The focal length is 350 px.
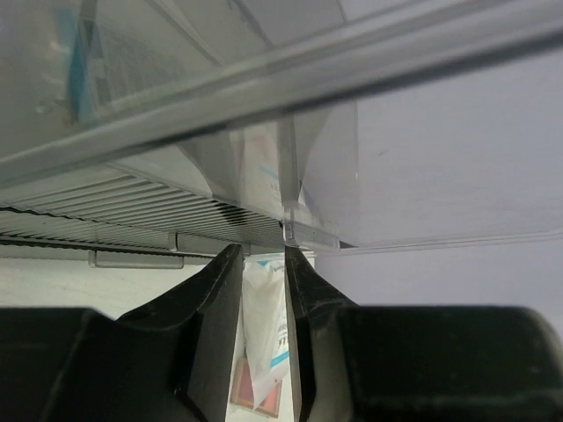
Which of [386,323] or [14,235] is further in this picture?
[14,235]

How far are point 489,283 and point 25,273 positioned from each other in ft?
2.209

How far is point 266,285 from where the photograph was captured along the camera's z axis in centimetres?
39.3

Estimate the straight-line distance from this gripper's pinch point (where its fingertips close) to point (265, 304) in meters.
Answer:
0.253

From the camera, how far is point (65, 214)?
0.099 meters

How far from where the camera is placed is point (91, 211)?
98mm

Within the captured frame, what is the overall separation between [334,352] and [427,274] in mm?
682

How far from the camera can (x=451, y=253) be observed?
0.653 meters

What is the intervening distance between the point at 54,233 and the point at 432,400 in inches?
5.57

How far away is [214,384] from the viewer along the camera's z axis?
3.65 inches

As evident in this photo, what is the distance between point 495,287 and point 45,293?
2.180 feet

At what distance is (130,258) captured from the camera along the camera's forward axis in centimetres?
19.1

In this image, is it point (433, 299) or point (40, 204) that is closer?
point (40, 204)

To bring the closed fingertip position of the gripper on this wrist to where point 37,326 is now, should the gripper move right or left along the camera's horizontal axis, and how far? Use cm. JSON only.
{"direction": "left", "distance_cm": 1.8}

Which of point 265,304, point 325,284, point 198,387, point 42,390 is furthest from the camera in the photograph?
point 265,304

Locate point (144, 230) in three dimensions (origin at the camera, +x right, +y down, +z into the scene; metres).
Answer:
(-0.053, 0.007, 0.140)

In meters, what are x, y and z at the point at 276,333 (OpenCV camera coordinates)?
(0.002, 0.133, 0.384)

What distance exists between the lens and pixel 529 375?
0.030 m

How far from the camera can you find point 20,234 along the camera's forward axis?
12.9 centimetres

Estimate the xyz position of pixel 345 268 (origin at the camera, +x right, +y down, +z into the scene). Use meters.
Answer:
(0.148, 0.114, 0.727)

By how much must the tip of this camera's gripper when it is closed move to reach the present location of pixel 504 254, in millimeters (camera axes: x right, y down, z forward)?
(418, 56, 466)

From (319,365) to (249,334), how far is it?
36.0 centimetres

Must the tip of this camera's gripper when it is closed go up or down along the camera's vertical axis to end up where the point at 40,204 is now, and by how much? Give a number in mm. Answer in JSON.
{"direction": "up", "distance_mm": 19}

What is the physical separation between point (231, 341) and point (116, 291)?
15.6 centimetres

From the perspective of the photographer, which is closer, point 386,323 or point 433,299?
point 386,323

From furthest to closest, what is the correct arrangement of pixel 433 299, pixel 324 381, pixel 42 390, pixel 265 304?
1. pixel 433 299
2. pixel 265 304
3. pixel 324 381
4. pixel 42 390

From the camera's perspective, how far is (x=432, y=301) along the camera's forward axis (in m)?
0.635
